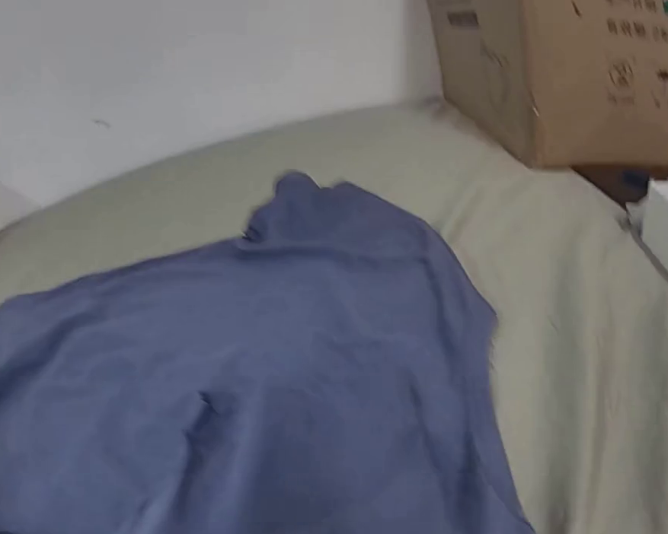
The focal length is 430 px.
(1) Looking at this photo, what's the depth of the spot at pixel (315, 93)?
Solution: 44.6 in
(2) Any idea how far the spot at pixel (498, 482) is from the spot at pixel (49, 169)?
Solution: 57.1 in
(3) Which is closer: the spot at pixel (49, 169), the spot at pixel (498, 482)?
Solution: the spot at pixel (498, 482)
(4) the spot at pixel (104, 470) vs the spot at pixel (525, 492), which is further away
Solution: the spot at pixel (104, 470)
(5) Find the depth of the spot at pixel (462, 49).
Solution: 32.2 in
(6) Tell me the distance from the viewpoint to the spot at pixel (578, 429).
Solution: 9.1 in
